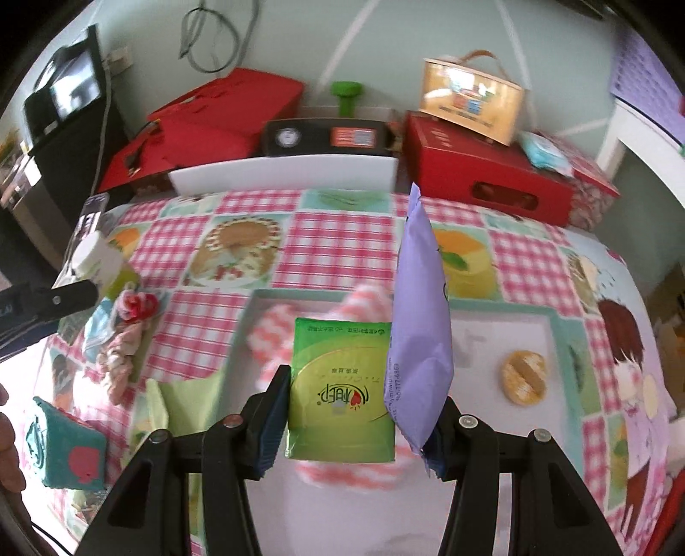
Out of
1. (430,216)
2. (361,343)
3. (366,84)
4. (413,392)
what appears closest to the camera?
(413,392)

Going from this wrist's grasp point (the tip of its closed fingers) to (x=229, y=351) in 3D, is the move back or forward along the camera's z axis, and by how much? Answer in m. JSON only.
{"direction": "forward", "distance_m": 0.057}

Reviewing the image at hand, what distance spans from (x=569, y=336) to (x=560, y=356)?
56 mm

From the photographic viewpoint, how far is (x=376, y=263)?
27.1 cm

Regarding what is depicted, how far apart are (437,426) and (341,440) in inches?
1.49

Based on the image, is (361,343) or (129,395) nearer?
(361,343)

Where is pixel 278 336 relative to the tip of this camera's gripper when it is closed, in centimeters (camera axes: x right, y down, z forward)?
(-5.6, -0.8, 7.5)

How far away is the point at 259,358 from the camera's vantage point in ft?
0.646

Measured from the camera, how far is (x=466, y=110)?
372 millimetres

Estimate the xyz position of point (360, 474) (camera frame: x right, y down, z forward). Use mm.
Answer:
(9, 114, 146)

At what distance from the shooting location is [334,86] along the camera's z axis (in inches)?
17.22

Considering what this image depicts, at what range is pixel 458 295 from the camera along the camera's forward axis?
24.9 centimetres

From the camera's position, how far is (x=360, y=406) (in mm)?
97

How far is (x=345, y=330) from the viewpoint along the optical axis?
109mm

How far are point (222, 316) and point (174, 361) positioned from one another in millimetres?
70

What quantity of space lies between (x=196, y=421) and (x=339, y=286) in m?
0.185

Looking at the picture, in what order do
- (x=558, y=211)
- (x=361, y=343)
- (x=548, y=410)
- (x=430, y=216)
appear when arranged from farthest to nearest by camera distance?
(x=558, y=211)
(x=430, y=216)
(x=548, y=410)
(x=361, y=343)

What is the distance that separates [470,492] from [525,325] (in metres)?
0.232

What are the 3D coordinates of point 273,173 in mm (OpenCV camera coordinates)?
(-116, -201, 367)

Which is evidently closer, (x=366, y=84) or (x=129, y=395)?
(x=129, y=395)

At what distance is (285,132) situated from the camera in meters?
0.321

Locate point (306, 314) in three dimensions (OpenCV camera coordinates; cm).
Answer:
(-3.5, 1.1, 22.4)

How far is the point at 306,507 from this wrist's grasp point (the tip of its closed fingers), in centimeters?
12.0

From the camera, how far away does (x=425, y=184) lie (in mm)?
383

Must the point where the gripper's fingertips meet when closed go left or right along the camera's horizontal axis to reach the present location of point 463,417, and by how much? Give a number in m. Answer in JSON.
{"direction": "right", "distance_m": 0.039}

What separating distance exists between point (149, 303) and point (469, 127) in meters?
0.596

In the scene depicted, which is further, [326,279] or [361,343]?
[326,279]
